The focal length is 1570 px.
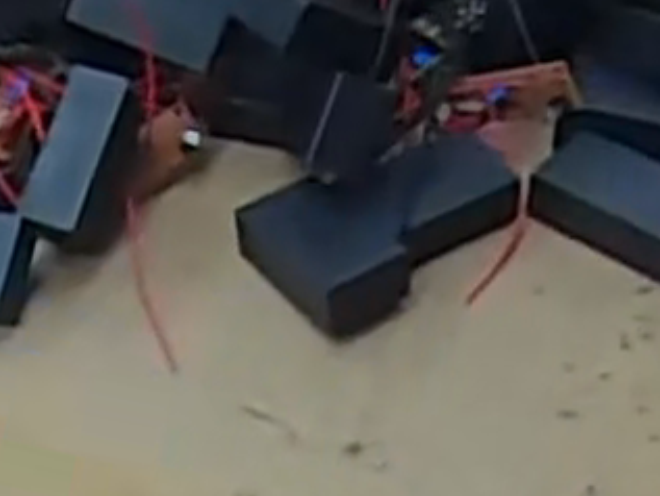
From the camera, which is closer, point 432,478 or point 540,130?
point 432,478

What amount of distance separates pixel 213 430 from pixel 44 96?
0.408ft

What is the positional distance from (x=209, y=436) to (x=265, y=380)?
0.078 ft

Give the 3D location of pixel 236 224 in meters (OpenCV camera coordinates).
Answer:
(-0.028, -0.007, 0.462)

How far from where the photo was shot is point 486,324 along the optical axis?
45.6cm

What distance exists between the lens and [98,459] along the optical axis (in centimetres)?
41.9

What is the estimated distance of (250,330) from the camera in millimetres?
450

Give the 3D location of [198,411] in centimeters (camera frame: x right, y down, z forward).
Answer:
(-3.6, 4.4, 43.0)

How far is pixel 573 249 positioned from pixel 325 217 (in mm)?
74

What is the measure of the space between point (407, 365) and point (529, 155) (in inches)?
3.75

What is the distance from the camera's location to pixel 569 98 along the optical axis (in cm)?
48.4

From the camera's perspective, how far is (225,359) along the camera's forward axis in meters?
0.445

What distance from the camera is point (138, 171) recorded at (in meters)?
0.486

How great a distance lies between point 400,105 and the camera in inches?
19.39

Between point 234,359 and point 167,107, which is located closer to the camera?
point 234,359

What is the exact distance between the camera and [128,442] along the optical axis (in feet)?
1.390

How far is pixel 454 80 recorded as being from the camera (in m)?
0.496

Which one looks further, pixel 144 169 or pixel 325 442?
pixel 144 169

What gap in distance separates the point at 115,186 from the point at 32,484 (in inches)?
4.24

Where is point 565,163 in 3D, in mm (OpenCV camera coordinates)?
(70, -25, 478)

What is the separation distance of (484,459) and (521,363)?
0.036 m
